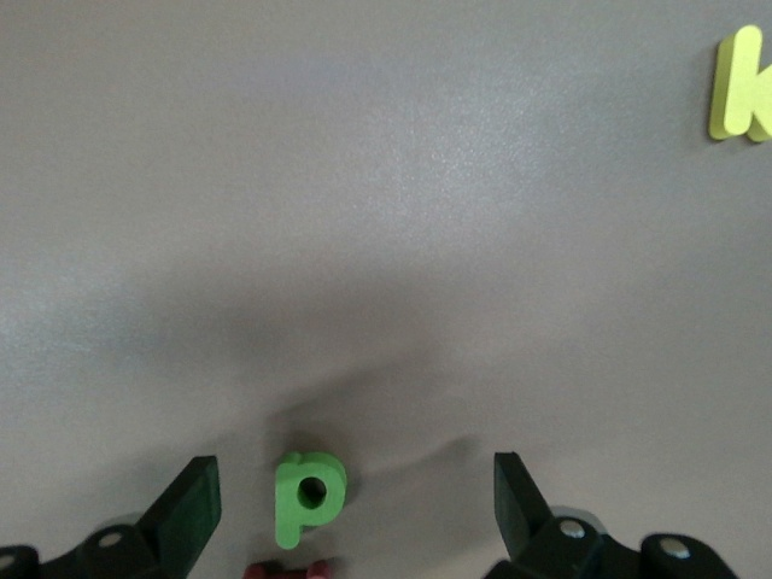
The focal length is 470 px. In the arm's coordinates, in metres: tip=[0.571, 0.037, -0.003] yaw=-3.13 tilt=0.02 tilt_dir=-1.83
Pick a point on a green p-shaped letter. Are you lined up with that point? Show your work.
Green p-shaped letter: at (309, 479)
Spot straight below the gripper: (358, 456)
Gap right in the image: about -0.018 m
Gap up in the image: about -0.008 m
Image right, in the arm's axes = (cos(yaw), sin(yaw)) = (cos(-3.13), sin(-3.13)) = (-1.000, -0.012)
Image up, in the arm's axes = (-sin(yaw), cos(yaw)) = (0.012, -1.000)
Move = gap right * image right + gap up * image up = -0.018 * (-1.000, -0.012) + (-0.008) * (0.012, -1.000) = (0.018, 0.008) m
New position = tip + move = (0.571, 0.037) + (0.018, 0.008) = (0.589, 0.045) m
Length of the move = sqrt(0.018^2 + 0.008^2) = 0.01970 m
Lined up (within 0.02 m)? 0.01970 < 0.02, so yes
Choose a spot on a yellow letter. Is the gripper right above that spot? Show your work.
Yellow letter: at (741, 109)
Spot straight below the gripper: (358, 456)
Gap right in the image: about 0.127 m
Gap up in the image: about 0.120 m
Image right, in the arm's axes = (cos(yaw), sin(yaw)) = (cos(-3.13), sin(-3.13)) = (-1.000, -0.012)
Image up, in the arm's axes = (-sin(yaw), cos(yaw)) = (0.012, -1.000)
Move = gap right * image right + gap up * image up = 0.127 * (-1.000, -0.012) + 0.120 * (0.012, -1.000) = (-0.126, -0.122) m
New position = tip + move = (0.571, 0.037) + (-0.126, -0.122) = (0.445, -0.085) m
Length of the move = sqrt((-0.126)^2 + (-0.122)^2) = 0.175 m
Lined up (within 0.02 m)? 0.175 >= 0.02, so no
